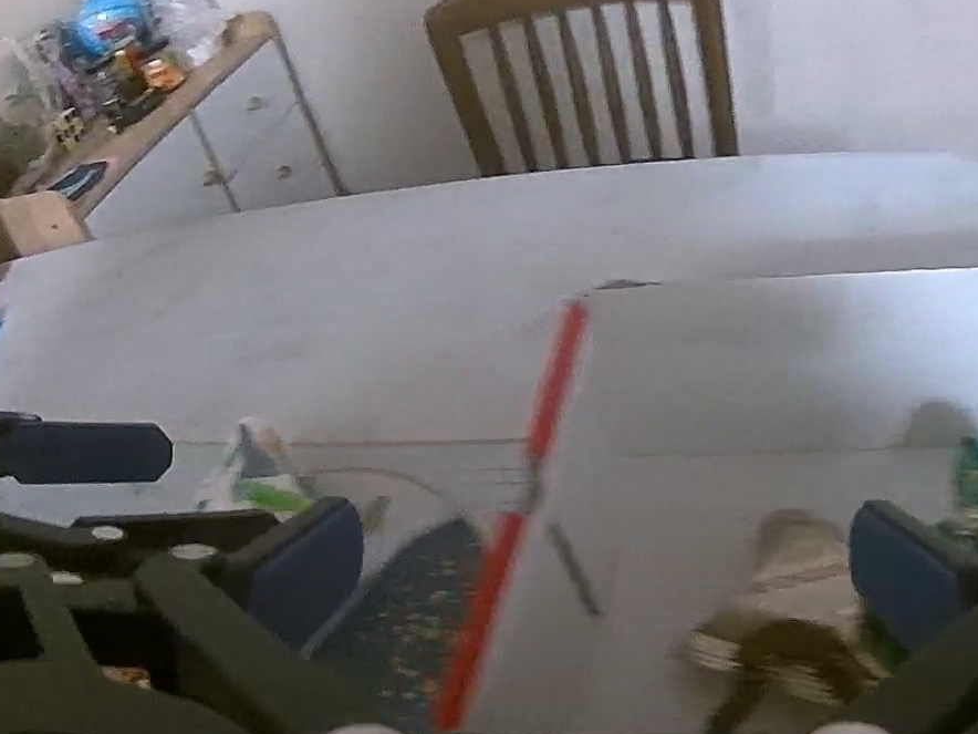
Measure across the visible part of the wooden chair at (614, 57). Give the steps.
True size ≈ 44.6 cm
Endpoints: (439, 73), (727, 47)
Size in the image = √((727 - 439)² + (73 - 47)²) = 289 px
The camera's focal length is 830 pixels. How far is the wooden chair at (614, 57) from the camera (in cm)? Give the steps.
Distance from the camera = focal length × true size / size in the image = 830 × 44.6 / 289 = 128.1 cm
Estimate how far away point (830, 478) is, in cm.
39.3
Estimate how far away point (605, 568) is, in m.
0.368
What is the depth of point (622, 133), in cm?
132.8
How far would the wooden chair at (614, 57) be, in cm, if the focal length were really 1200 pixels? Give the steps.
Distance from the camera = focal length × true size / size in the image = 1200 × 44.6 / 289 = 185.2 cm
